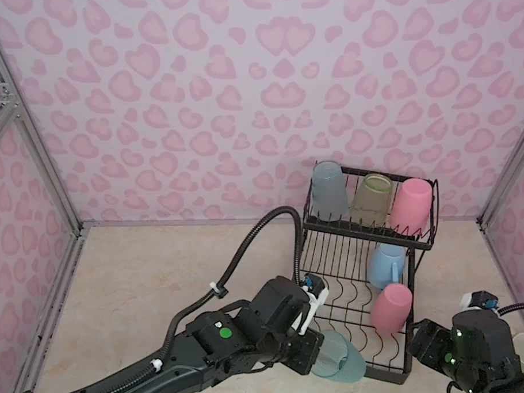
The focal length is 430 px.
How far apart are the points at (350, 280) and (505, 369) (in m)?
0.532
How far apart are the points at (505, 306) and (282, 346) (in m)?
0.346
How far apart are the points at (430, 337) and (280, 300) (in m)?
0.302
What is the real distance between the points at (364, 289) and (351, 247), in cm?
13.1
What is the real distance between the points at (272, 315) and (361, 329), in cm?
48.5
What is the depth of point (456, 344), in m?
0.601
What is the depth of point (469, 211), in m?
1.249
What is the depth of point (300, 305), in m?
0.572
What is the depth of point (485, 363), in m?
0.565
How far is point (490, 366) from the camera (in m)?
0.551
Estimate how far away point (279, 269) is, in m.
1.117
